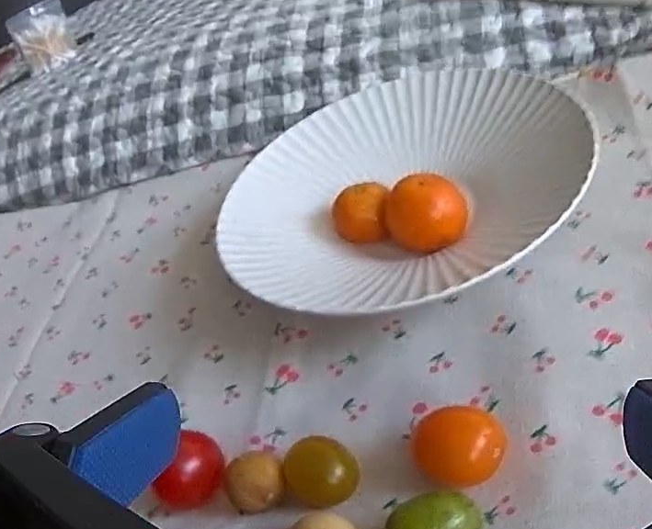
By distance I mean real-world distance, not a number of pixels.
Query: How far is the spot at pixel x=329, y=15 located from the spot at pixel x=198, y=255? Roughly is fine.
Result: 24 cm
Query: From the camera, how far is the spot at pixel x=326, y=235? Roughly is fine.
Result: 39 cm
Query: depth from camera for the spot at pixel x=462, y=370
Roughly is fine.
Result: 30 cm
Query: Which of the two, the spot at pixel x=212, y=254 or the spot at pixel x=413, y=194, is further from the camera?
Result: The spot at pixel x=212, y=254
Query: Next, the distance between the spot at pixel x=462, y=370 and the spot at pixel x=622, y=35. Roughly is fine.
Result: 27 cm
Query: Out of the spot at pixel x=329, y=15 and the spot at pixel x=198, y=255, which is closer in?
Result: The spot at pixel x=198, y=255
